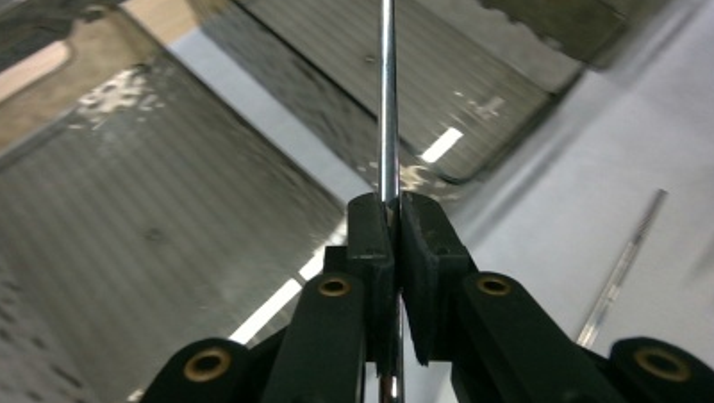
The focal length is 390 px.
pixel (602, 346) camera distance ... 216 millimetres
farther one between pixel (475, 239) and pixel (468, 314) ... pixel (475, 239)
viewer distance to pixel (545, 50) ... 262 millimetres
camera depth of pixel (318, 220) ... 245 millimetres
camera-to-pixel (514, 157) distance ... 264 millimetres
pixel (22, 232) camera range ... 243 millimetres
